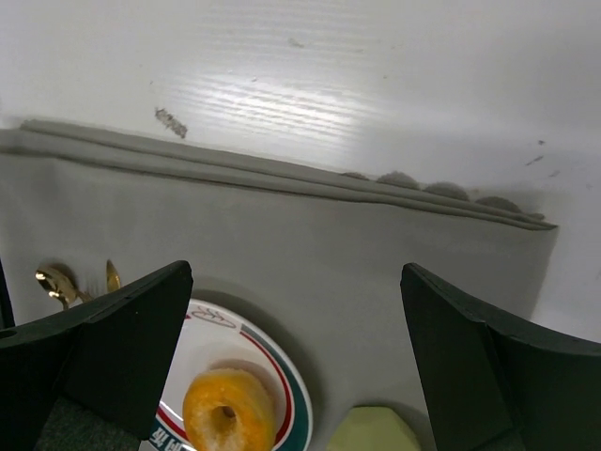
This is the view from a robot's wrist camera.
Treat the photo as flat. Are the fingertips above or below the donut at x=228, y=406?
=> above
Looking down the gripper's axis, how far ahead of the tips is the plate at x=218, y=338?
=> 49 mm
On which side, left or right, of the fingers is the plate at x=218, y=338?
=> left
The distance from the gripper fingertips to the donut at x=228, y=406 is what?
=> 207 mm
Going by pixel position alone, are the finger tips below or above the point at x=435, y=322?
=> above
